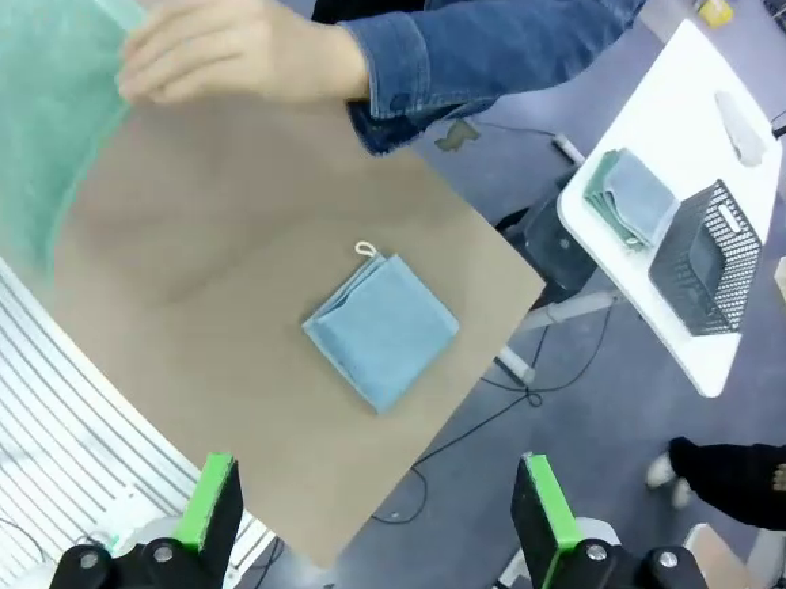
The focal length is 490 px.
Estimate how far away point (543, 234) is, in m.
1.41
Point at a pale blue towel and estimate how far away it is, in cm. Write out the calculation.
Position in the image: (382, 330)
Edges: (339, 372), (426, 288)
Size in pixels = sqrt((426 - 339)^2 + (372 - 288)^2) = 121 px
True size ≈ 18.3 cm
Depth = focal length * true size / size in pixels = 490 * 18.3 / 121 = 74.1 cm
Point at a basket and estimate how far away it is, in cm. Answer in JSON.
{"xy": [688, 270], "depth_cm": 82.5}
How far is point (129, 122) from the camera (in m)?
0.67
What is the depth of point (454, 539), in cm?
160.9
